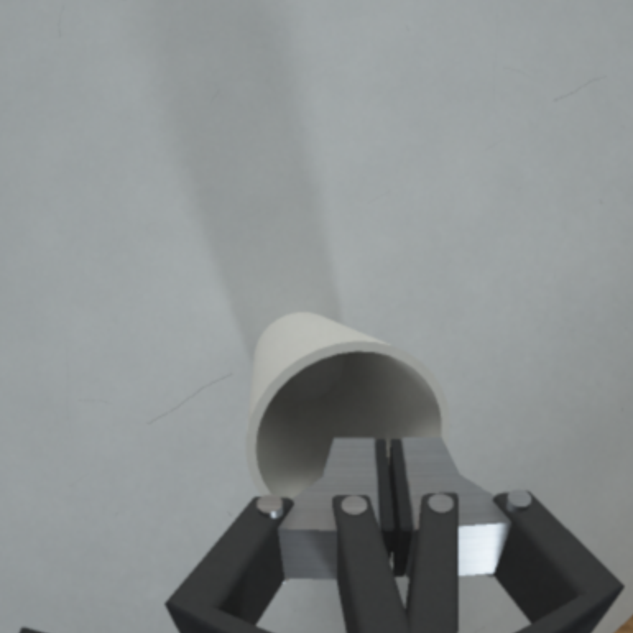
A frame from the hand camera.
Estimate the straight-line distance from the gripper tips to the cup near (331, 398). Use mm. 125
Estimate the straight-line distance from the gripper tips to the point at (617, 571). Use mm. 374
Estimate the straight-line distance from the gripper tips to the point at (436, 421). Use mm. 54
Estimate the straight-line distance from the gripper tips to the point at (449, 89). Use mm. 194
